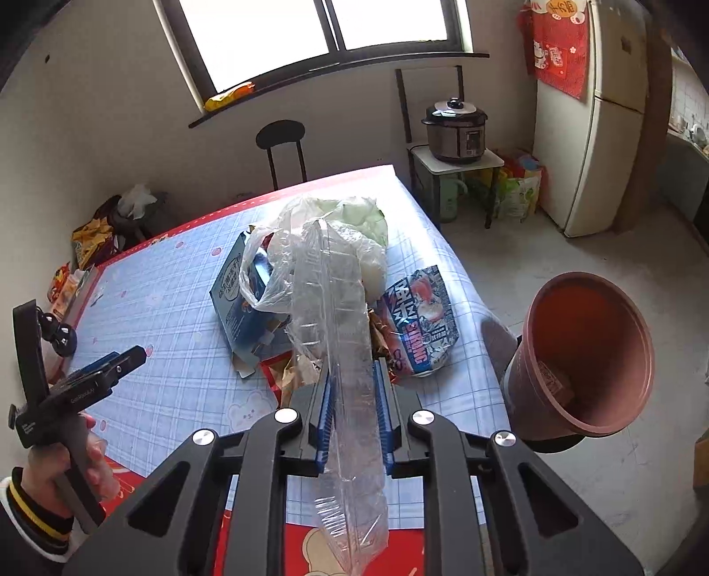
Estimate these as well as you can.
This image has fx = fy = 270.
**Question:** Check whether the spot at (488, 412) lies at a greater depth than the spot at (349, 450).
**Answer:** yes

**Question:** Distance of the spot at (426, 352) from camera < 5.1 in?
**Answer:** no

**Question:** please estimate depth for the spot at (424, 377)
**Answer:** It's about 10.6 in away.

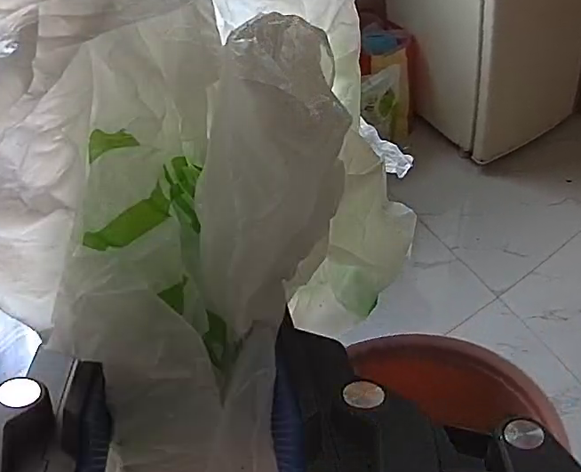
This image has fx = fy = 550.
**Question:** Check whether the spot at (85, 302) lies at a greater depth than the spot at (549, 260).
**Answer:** no

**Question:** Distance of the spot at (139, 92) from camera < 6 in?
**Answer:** yes

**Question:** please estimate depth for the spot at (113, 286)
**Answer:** It's about 3.2 in away.

